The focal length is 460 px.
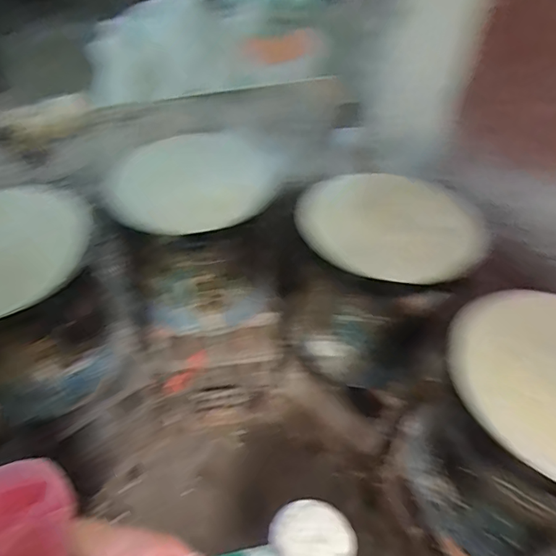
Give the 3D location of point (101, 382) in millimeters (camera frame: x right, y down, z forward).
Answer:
(-444, 261, 1156)

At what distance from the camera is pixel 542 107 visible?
3.743 feet

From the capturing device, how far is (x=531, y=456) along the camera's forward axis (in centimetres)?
69.4

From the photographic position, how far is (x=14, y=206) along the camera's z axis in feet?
3.506

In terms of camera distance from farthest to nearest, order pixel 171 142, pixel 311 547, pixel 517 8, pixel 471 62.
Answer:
1. pixel 171 142
2. pixel 471 62
3. pixel 517 8
4. pixel 311 547

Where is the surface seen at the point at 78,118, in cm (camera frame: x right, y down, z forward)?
(-56.0, -44.8, 129.1)

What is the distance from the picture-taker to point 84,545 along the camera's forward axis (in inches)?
17.08

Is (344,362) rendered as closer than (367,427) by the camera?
Yes

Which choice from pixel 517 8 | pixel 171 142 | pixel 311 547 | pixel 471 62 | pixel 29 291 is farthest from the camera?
pixel 171 142

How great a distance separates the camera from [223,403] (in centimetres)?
159.4

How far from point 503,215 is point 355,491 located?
0.972 metres

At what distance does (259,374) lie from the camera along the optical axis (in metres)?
1.674

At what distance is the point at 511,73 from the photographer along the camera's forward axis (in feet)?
3.826

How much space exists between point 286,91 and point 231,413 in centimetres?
107.3

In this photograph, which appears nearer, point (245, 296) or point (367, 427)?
point (245, 296)

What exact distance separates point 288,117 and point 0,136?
2.723ft

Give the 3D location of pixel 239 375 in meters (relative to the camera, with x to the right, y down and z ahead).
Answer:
(-0.138, 0.348, 1.647)

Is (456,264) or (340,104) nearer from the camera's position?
(456,264)

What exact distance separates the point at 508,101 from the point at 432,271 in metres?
0.594

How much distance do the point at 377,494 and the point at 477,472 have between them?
0.784 metres

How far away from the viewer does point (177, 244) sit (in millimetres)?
1057

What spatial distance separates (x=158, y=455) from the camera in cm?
152.5

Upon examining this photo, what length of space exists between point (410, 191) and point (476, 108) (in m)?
0.376
